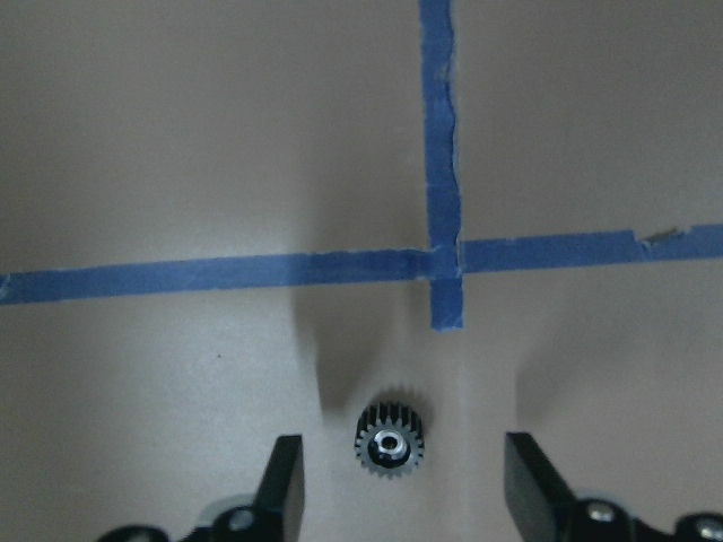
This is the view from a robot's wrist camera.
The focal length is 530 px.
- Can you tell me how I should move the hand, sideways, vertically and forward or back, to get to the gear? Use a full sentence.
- For the tool tip to get to the gear, move it 3 millimeters to the left, 3 millimeters up and 7 millimeters forward.
